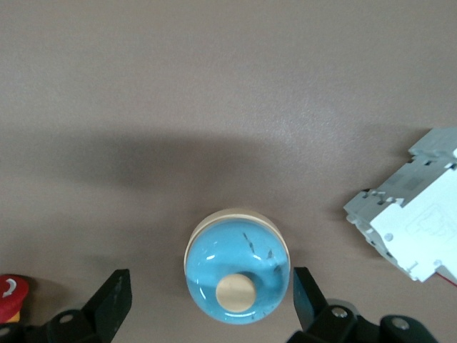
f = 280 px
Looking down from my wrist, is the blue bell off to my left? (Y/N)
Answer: N
